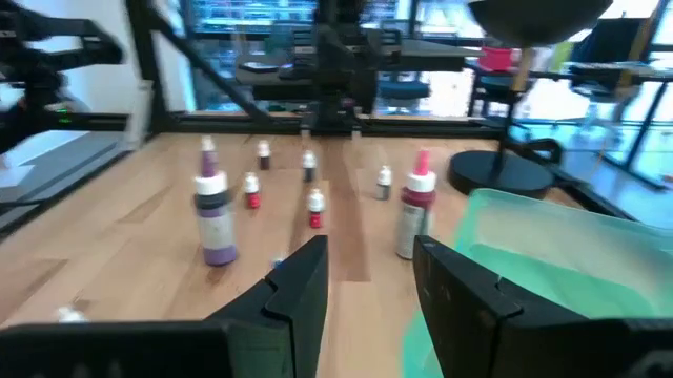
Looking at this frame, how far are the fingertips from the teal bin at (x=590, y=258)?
34.6 centimetres
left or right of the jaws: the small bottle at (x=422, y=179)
right
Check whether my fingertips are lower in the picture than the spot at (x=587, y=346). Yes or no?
no
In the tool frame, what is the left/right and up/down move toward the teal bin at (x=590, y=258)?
right 24.4 centimetres, then down 13.3 centimetres
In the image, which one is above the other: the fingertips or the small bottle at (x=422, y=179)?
the small bottle at (x=422, y=179)
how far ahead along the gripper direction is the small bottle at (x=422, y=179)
21.5 centimetres
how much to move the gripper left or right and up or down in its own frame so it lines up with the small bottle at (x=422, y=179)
right 6.5 centimetres, then down 4.9 centimetres
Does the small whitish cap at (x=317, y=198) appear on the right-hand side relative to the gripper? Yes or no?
no
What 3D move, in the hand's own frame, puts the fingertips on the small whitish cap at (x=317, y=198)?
left 4.1 centimetres, then down 9.7 centimetres, then forward 28.0 centimetres
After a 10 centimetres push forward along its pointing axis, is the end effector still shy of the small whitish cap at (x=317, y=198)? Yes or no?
yes
